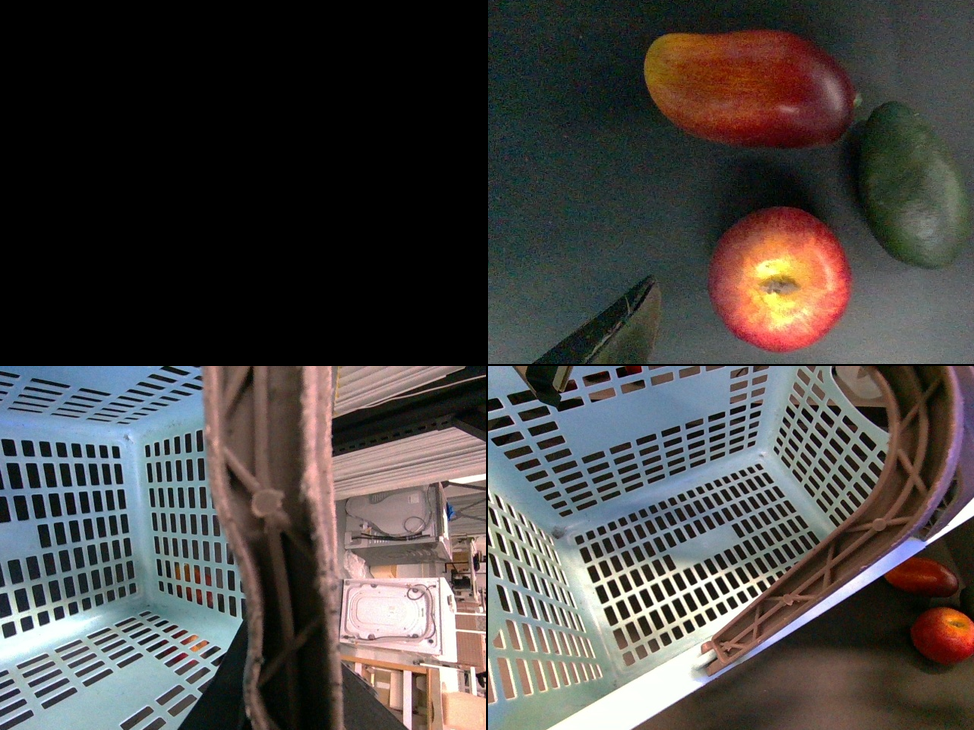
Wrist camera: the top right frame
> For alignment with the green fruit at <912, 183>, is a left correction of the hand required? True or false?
False.
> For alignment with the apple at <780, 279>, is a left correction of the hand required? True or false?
True.
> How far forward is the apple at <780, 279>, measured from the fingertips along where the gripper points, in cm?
That'd be 6.6 centimeters.
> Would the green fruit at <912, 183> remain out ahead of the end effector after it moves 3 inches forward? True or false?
True.
